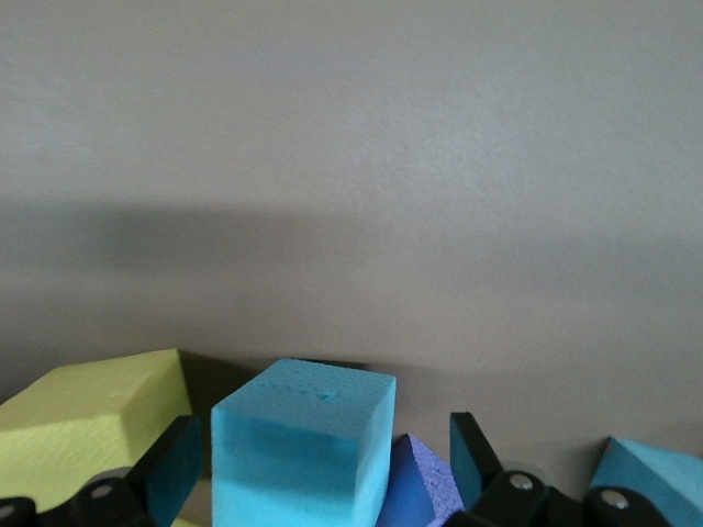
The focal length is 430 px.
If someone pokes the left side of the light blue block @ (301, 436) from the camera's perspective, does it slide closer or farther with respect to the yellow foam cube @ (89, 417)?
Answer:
farther
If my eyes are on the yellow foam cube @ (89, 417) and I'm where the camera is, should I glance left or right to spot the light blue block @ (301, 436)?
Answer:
right
